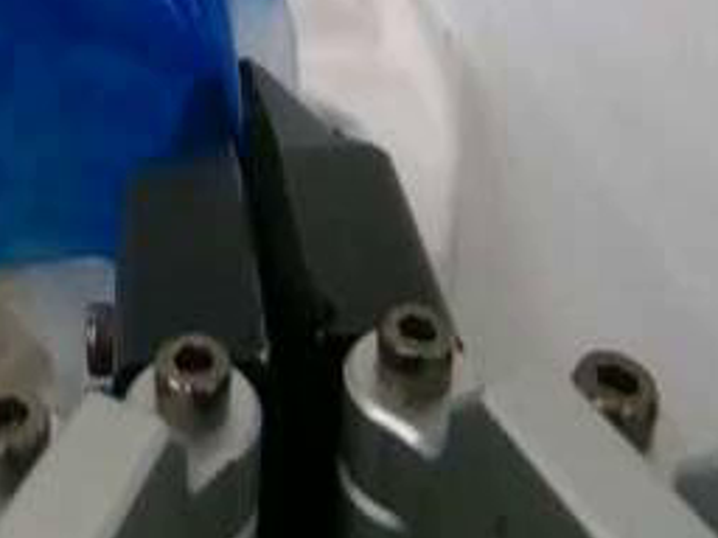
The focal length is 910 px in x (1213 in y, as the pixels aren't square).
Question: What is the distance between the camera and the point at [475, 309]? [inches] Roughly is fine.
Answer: Depth: 14 inches.

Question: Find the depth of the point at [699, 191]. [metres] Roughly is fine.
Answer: The depth is 0.34 metres.

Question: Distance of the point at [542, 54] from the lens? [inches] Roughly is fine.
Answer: Roughly 13 inches from the viewpoint.

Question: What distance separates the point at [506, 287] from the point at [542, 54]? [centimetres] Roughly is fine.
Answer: Best guess: 7 centimetres.

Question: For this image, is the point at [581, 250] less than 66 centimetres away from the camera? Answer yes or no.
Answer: Yes

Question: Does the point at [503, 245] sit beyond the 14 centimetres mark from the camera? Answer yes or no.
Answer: Yes

